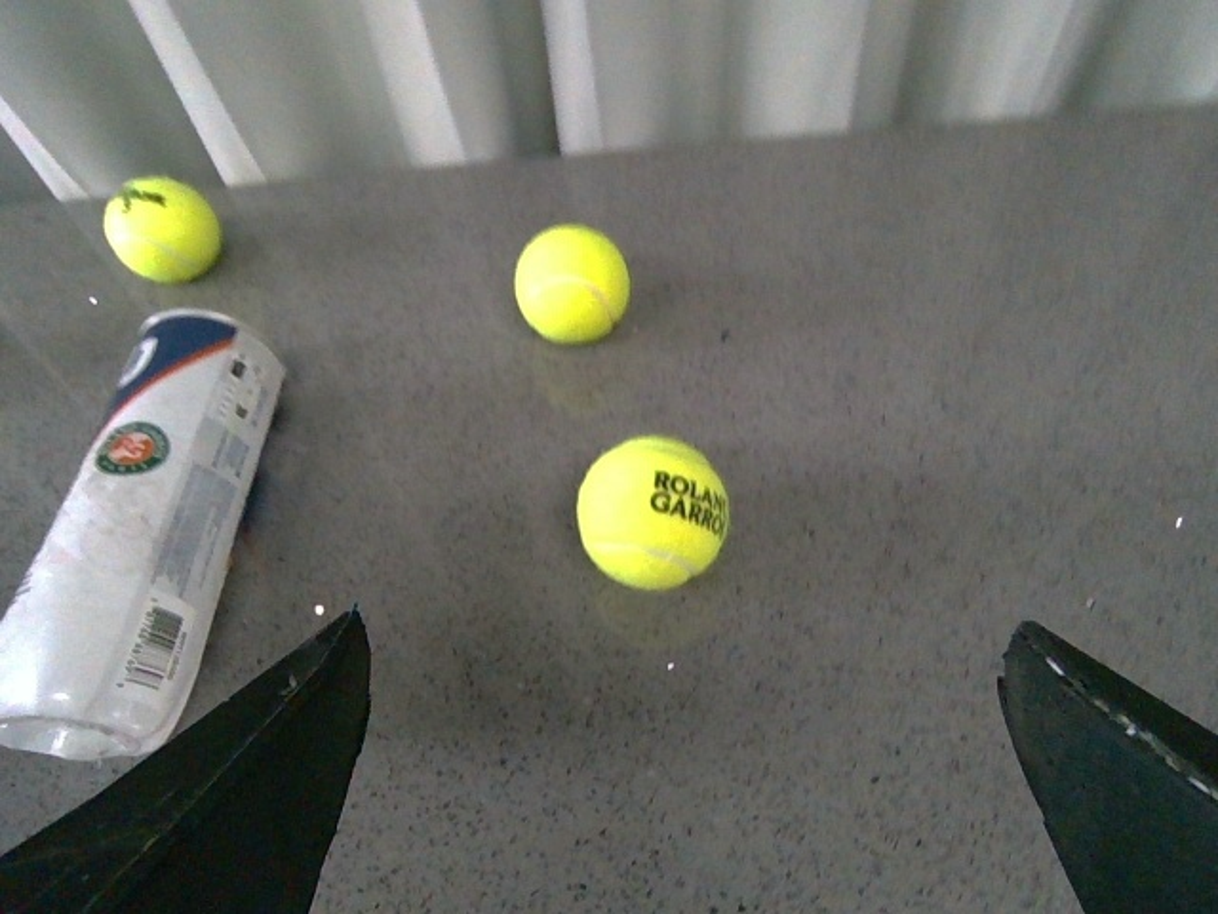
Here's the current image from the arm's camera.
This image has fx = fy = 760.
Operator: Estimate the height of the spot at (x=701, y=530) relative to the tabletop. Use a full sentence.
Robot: Relative to the tabletop, the height of the spot at (x=701, y=530) is 4.6 cm.
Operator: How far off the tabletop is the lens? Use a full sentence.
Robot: The camera is 31.7 cm above the tabletop.
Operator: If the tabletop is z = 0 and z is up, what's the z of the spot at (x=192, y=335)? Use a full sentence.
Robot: The spot at (x=192, y=335) is 7.4 cm above the tabletop.
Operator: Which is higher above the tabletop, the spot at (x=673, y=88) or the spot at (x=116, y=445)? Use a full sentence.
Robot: The one that's higher is the spot at (x=116, y=445).
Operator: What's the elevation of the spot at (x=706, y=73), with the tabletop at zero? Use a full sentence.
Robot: Measured up from the tabletop, the spot at (x=706, y=73) is at 4.2 cm.
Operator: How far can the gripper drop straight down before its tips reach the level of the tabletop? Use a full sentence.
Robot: The tool tip's height over the tabletop is 22.5 cm.
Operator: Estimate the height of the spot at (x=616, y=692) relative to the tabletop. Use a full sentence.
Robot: Measured up from the tabletop, the spot at (x=616, y=692) is at 0.0 cm.
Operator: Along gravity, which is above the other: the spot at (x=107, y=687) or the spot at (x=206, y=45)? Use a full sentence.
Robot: Of the spot at (x=107, y=687) and the spot at (x=206, y=45), the spot at (x=206, y=45) is higher.
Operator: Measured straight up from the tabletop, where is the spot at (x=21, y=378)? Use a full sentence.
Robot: Relative to the tabletop, the height of the spot at (x=21, y=378) is 0.0 cm.
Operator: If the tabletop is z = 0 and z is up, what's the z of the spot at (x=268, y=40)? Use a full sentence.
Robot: Relative to the tabletop, the height of the spot at (x=268, y=40) is 10.5 cm.
